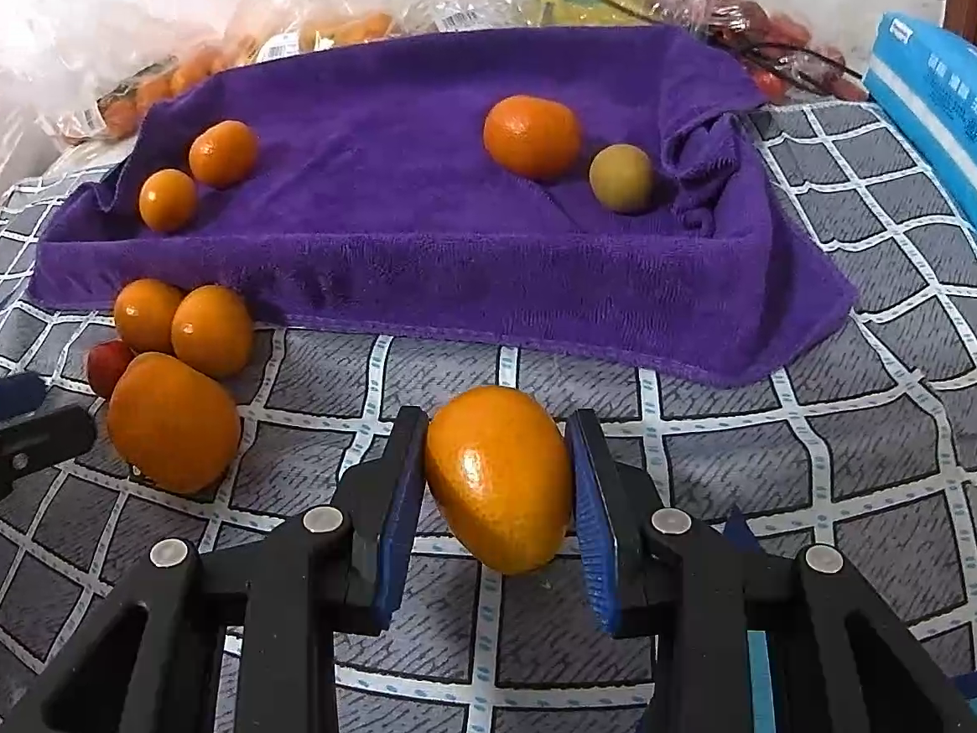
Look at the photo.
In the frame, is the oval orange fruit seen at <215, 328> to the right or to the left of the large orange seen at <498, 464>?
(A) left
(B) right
(A) left
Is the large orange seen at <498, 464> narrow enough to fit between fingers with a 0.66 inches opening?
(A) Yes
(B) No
(B) No
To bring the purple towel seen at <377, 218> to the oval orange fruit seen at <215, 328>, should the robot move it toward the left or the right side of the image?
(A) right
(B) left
(B) left
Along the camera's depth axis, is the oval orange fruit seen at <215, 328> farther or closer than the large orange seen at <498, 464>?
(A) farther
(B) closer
(A) farther
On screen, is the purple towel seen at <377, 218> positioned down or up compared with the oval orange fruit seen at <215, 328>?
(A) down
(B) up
(B) up
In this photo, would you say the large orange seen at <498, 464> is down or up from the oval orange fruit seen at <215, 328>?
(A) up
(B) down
(B) down
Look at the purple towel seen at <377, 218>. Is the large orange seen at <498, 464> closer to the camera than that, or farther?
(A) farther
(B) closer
(B) closer
